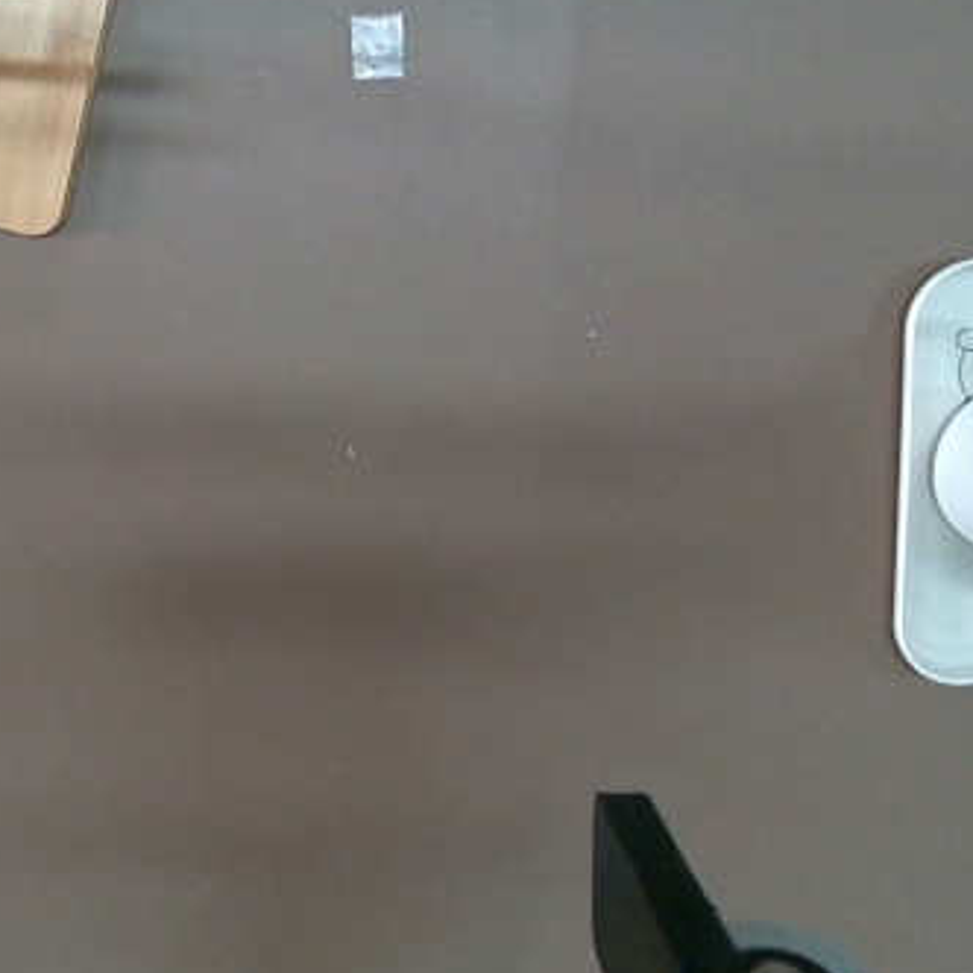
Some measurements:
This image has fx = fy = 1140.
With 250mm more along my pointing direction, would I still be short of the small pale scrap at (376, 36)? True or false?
true
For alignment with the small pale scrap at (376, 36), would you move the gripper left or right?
right
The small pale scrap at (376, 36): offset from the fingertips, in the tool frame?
right: 28mm, up: 197mm, forward: 389mm
